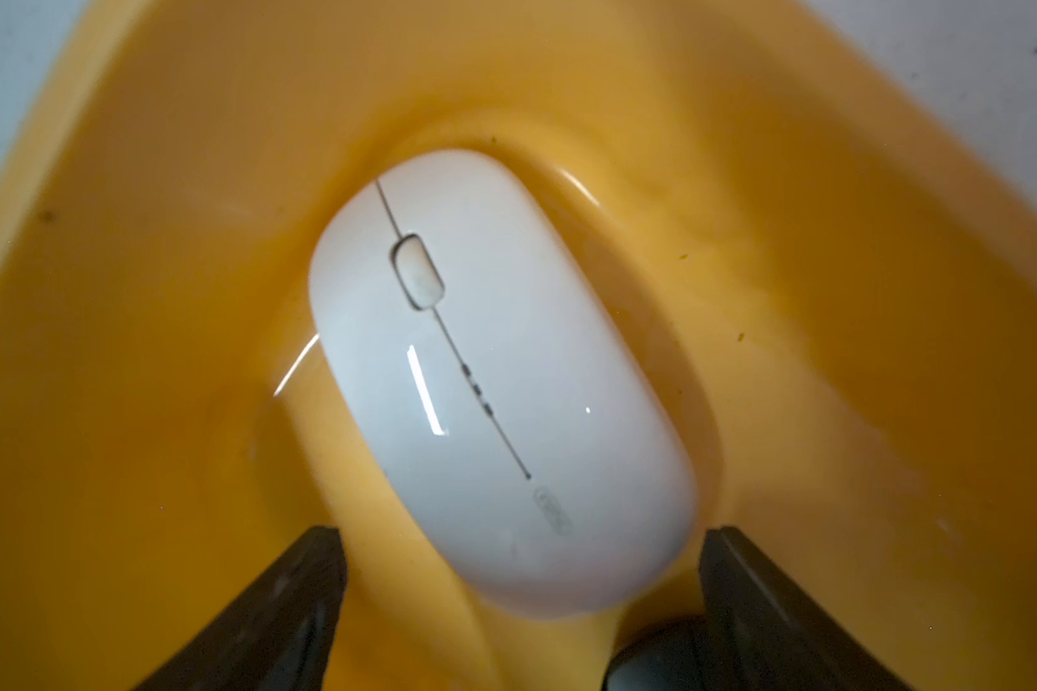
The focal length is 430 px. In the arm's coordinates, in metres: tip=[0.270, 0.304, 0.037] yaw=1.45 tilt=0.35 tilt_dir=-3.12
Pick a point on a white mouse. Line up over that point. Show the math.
White mouse: pixel (510, 417)
Going straight down, the gripper lands at: (545, 489)
Error right in the image ~ -0.006 m
Error up in the image ~ 0.032 m
Image right, in the arm's axes = (cos(yaw), sin(yaw)) = (cos(1.45), sin(1.45)) = (0.121, 0.993)
Image up, in the arm's axes = (-sin(yaw), cos(yaw)) = (-0.993, 0.121)
Move = error right * image right + error up * image up = -0.006 * (0.121, 0.993) + 0.032 * (-0.993, 0.121) = (-0.033, -0.002) m
Goal = tip + move = (0.270, 0.304) + (-0.033, -0.002) = (0.237, 0.302) m
Length of the move = sqrt((-0.033)**2 + (-0.002)**2) = 0.033 m
Already lined up (within 0.02 m)? 0.033 >= 0.02, so no
